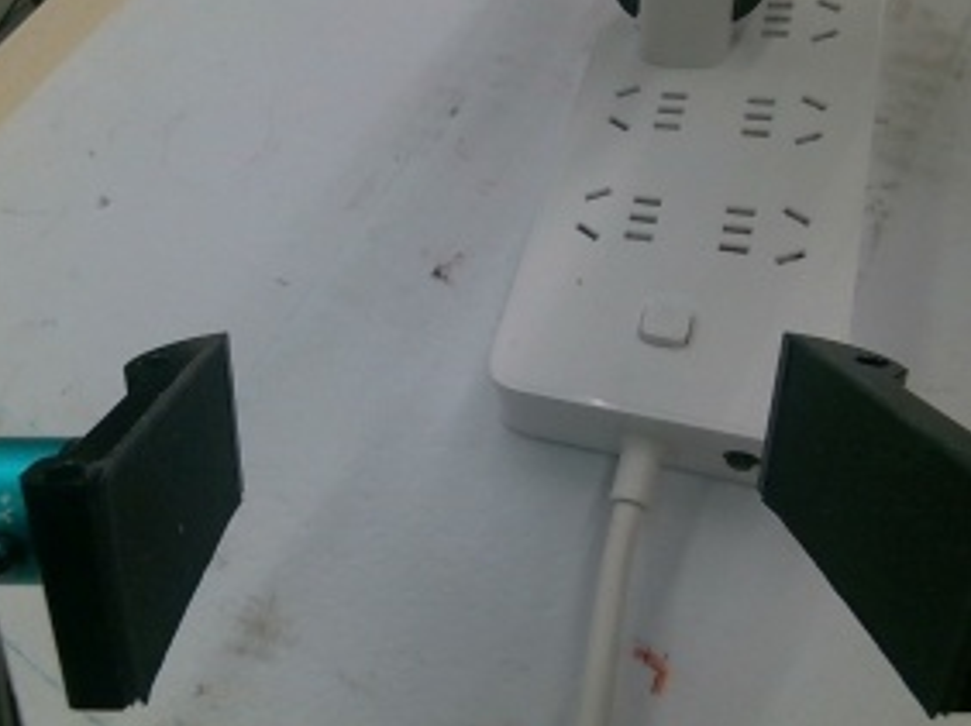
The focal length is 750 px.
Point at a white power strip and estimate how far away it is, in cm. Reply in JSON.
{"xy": [690, 259], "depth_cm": 20.2}
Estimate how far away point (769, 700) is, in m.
0.176
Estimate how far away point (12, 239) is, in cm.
31.4
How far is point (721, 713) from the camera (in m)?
0.176
